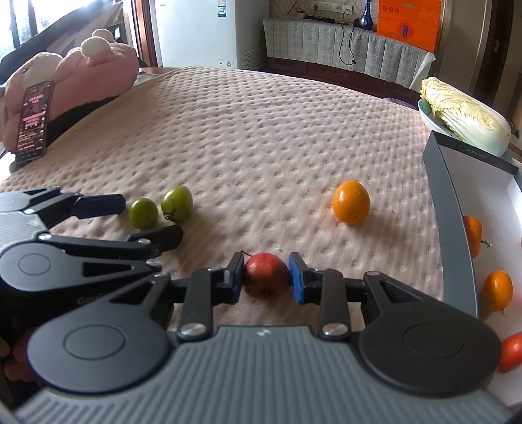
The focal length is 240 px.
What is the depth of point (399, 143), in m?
0.293
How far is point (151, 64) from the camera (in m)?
1.881
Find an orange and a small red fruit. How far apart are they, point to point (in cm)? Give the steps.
Orange: at (351, 202), depth: about 18.4 cm
Small red fruit: at (267, 276), depth: about 12.2 cm
Difference in the image plane: about 7.8 cm
Depth difference = 18.4 - 12.2 = 6.2 cm
Distance = sqrt(difference in the image plane^2 + depth difference^2) = sqrt(7.8^2 + 6.2^2) = 10.0 cm
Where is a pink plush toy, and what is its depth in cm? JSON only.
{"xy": [75, 75], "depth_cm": 31.7}
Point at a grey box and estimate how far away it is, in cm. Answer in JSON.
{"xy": [446, 209], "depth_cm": 17.7}
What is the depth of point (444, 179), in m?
0.191
